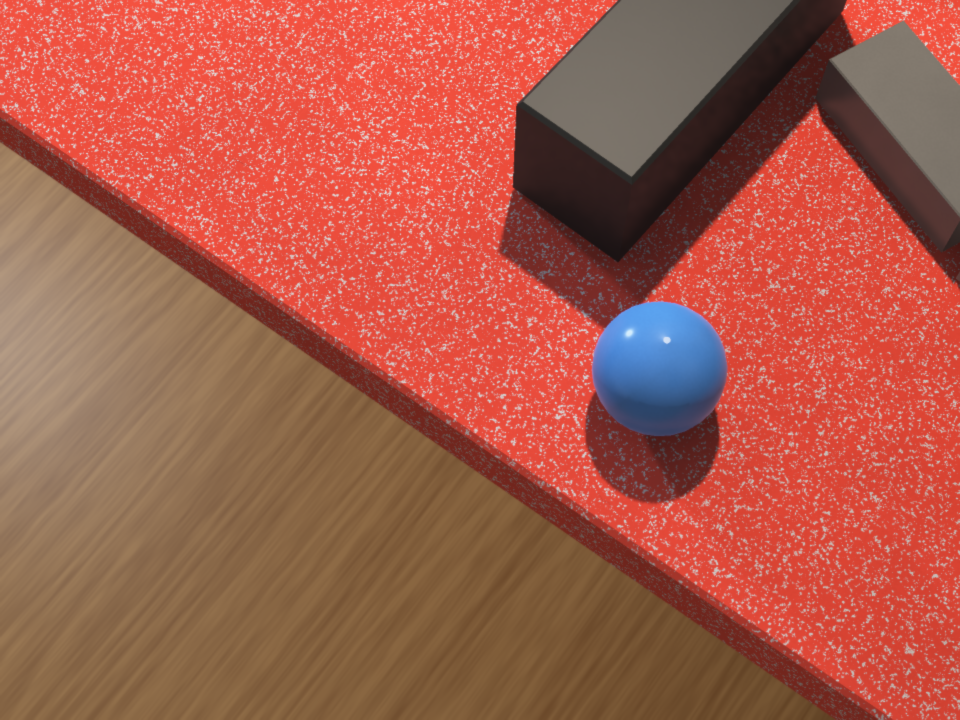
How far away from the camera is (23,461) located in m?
1.493

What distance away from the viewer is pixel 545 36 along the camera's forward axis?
1.894 ft

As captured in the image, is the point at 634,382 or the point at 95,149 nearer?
the point at 634,382

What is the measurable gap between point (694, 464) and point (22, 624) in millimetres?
1061

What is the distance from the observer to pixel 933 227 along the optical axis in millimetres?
536

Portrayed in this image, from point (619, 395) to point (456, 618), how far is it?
38.42 inches

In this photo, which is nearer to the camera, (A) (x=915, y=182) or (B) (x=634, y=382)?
(B) (x=634, y=382)

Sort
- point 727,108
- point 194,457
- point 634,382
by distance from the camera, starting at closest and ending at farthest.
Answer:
point 634,382, point 727,108, point 194,457

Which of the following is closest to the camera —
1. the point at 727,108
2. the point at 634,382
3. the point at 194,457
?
the point at 634,382

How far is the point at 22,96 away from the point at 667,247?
238 millimetres

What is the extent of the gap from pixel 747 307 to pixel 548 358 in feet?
0.231

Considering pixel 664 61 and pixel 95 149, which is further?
pixel 95 149

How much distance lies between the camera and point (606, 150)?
1.618 ft

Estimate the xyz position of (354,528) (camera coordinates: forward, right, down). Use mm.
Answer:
(1467, -118, 158)

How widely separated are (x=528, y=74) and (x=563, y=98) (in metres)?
0.073

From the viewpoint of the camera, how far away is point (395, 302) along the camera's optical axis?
532 mm

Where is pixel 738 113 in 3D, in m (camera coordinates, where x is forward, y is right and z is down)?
(0.546, 0.090, -0.086)

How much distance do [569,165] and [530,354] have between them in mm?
64

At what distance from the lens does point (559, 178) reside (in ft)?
1.705

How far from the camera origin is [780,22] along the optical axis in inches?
20.30

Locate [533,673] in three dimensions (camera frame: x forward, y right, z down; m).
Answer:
(1.411, 0.048, 0.283)

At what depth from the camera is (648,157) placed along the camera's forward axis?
492 mm

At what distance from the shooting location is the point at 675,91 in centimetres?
50.2
